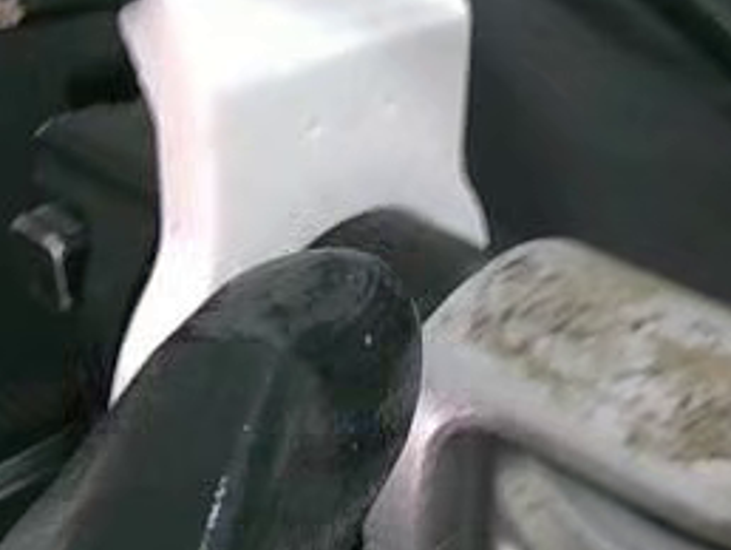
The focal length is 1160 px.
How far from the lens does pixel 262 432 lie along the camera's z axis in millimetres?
70

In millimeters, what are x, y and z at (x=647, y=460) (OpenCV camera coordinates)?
(28, 18, 113)

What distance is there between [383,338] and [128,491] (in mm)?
31

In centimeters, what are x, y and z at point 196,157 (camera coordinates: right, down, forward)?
(-1.9, -1.4, 13.9)

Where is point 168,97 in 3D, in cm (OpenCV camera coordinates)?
(-2.3, -2.1, 14.0)

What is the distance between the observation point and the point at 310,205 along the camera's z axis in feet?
0.487

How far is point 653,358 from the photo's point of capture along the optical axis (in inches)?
4.76

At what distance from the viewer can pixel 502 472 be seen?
0.125 metres

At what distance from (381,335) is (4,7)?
0.230ft

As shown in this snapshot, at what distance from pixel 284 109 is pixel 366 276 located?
0.159 feet

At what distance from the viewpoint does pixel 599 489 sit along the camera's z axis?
0.388 ft

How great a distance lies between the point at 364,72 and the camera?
0.145 meters

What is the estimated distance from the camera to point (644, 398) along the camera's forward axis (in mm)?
117

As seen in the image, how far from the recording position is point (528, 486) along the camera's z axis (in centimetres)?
12.3

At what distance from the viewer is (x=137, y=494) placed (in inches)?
2.58

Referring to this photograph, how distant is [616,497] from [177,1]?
0.073 meters
